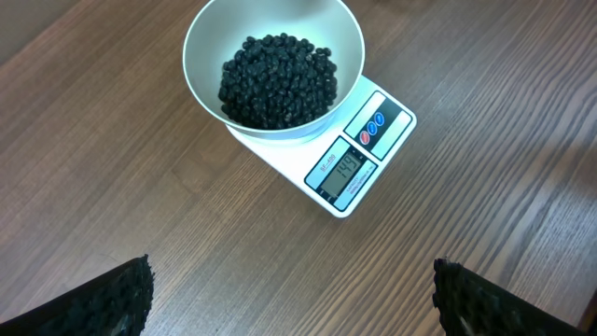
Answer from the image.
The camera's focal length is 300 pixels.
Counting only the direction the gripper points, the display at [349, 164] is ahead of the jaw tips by 9.1 in.
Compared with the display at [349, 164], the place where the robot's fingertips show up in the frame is lower.
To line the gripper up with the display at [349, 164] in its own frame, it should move 2.2 in to the right and 2.8 in down.
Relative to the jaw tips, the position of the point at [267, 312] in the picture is lower.
